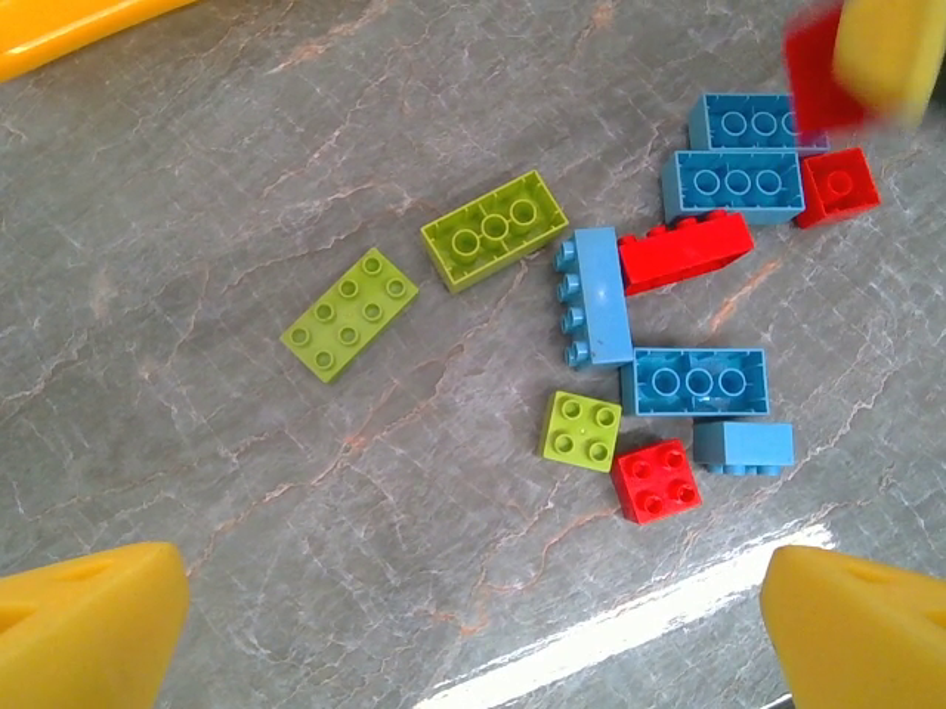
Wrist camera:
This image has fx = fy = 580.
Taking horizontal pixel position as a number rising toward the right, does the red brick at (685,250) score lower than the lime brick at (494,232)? No
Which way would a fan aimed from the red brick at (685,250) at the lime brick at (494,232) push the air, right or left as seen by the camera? Left
